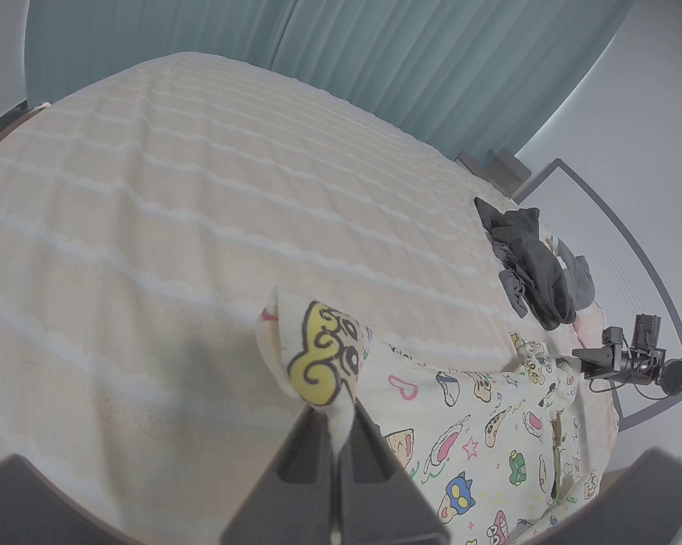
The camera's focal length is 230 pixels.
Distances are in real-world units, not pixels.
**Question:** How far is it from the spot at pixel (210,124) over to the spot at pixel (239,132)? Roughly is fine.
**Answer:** 5 cm

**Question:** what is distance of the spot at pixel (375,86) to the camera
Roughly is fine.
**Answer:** 99 cm

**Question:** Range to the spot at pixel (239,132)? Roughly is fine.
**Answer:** 33 cm

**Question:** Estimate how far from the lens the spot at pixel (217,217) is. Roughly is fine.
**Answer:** 21 cm

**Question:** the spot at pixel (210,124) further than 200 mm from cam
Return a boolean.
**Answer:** true

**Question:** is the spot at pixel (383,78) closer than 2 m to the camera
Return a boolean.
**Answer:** true

